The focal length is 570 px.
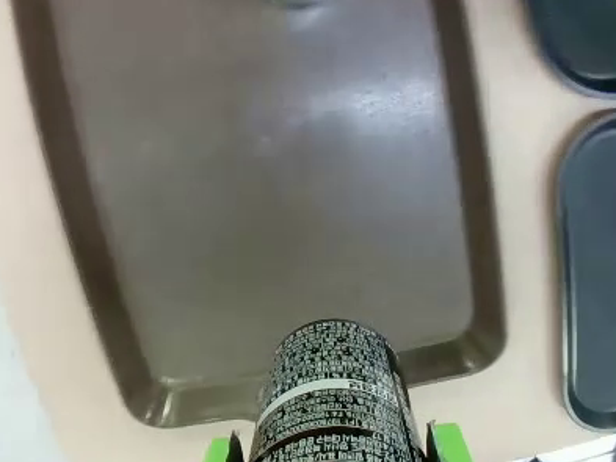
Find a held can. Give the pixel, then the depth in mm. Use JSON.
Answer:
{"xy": [333, 414], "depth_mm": 158}

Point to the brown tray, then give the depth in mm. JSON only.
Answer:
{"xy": [204, 218], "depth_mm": 387}

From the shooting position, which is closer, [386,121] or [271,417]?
[271,417]

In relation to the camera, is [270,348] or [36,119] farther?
[270,348]

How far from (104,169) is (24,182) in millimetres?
67

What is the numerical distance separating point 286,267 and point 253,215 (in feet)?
0.141

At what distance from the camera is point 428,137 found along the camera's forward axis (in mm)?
370

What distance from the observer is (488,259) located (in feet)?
1.252

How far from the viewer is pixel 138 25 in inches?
13.91

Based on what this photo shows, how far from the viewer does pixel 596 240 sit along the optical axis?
1.265 feet

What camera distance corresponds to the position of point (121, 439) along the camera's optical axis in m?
0.439

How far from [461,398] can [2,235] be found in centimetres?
38.1

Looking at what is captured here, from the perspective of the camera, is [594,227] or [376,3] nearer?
[376,3]

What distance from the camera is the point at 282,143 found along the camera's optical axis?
372 millimetres

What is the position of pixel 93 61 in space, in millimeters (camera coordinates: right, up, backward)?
(-146, 118, -360)

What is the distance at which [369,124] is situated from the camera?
0.368 m

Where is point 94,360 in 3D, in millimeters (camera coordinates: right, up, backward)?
(-169, -100, -420)

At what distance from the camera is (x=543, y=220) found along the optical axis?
38.5 centimetres

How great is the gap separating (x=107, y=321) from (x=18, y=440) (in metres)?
0.294
